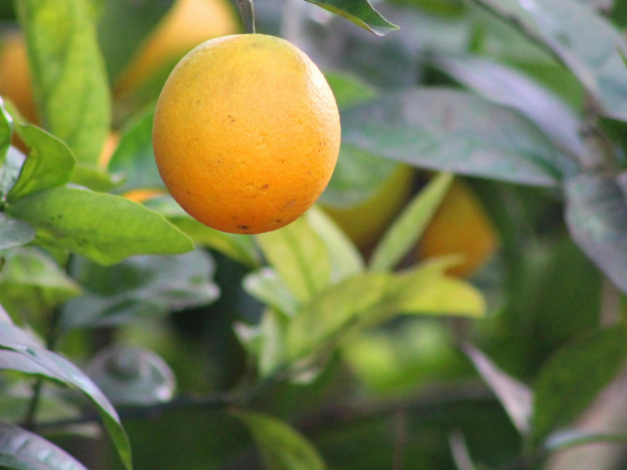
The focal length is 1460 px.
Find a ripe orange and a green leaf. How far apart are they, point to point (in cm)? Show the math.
Ripe orange: at (245, 134), depth ≈ 50.9 cm
Green leaf: at (61, 51), depth ≈ 68.4 cm
Difference across the image ≈ 10.1 cm
Depth difference = 68.4 − 50.9 = 17.5 cm
Straight-line distance = √(difference across the image² + depth difference²) = √(10.1² + 17.5²) = 20.2 cm
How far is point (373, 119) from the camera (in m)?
0.718
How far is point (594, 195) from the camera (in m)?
0.692
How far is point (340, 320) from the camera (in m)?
0.713
